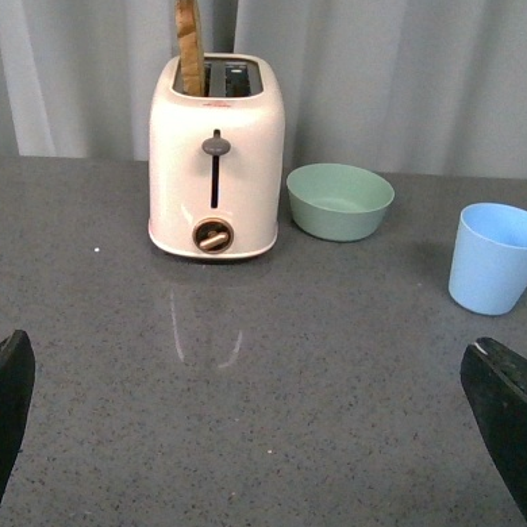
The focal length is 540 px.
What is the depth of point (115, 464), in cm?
35.6
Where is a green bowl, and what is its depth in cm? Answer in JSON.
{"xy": [341, 197], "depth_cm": 66.4}
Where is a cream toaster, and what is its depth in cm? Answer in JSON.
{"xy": [212, 157], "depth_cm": 47.7}
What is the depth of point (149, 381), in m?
0.419
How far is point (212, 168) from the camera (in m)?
0.483
